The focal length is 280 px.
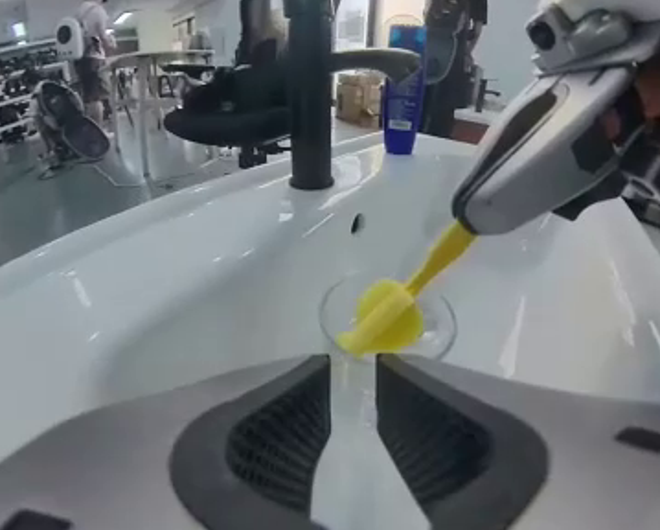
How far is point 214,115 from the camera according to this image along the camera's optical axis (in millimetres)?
837

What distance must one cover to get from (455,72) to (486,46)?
1.292 metres

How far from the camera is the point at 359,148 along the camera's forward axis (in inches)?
15.22

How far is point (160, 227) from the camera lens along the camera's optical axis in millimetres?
194

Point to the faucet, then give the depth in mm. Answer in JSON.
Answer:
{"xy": [309, 72], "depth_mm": 199}

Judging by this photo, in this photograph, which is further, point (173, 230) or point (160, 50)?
point (160, 50)

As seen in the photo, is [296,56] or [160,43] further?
[160,43]

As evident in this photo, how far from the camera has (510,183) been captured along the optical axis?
0.106 m

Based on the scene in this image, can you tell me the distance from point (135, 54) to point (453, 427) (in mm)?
2096

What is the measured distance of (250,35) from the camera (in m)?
0.965

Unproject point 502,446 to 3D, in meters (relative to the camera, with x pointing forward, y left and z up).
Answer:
(0.046, -0.033, -0.038)

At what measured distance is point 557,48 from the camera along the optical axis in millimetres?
93

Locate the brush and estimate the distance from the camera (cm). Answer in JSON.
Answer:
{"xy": [407, 291], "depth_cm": 15.2}

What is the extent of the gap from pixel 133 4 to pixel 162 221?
6.597 metres

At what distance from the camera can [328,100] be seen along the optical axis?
219mm

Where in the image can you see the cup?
(436, 328)

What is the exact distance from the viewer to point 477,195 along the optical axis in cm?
11.9

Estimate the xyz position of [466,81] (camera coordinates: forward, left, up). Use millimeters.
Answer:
(1792, -1123, 1487)

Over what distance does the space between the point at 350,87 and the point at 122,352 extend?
3.777m
